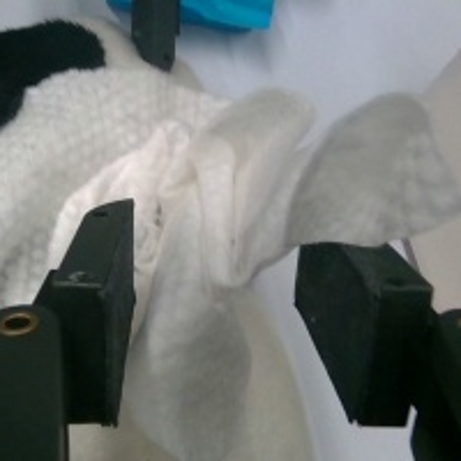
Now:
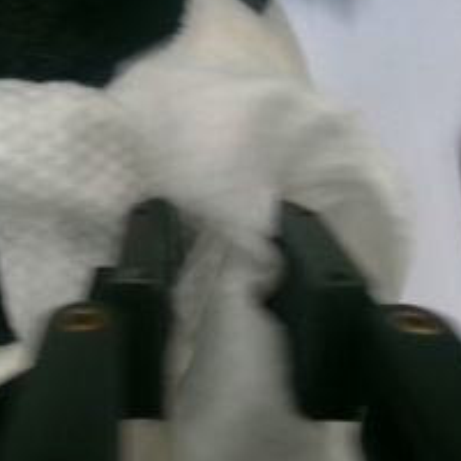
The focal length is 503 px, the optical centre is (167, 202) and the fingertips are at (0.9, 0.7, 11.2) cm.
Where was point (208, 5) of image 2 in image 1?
[122, 71]
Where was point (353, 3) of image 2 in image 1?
[270, 55]
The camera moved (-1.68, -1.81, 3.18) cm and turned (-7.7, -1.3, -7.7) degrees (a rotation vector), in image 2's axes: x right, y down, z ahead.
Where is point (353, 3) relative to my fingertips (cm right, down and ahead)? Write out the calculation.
Match in image 1: (270, 55)
Lens distortion: small
With the camera's turn undone = (270, 55) rotated by (7.7, 1.3, 7.7) degrees = (312, -6)
Disparity in x = 312 − 353 = -41 px
Pixels from centre = 312 − 167 = 145 px
Depth = (focal length × move right − pixels from centre × move ahead) / disparity = (503 × (-1.68) − 145 × 3.18) / (-41) = (-845.04 − 461.1) / (-41) = -1306.14 / (-41) = 31.9 cm
Right of the camera ≈ 11.9 cm
Down from the camera ≈ -12.8 cm
From the fingertips = (right, down, depth) − fingertips = (11.9, -12.8, 31.9) − (0.9, 0.7, 11.2) = (11.0, -13.5, 20.7) cm
If I closed now, would that point be between the fingertips? no
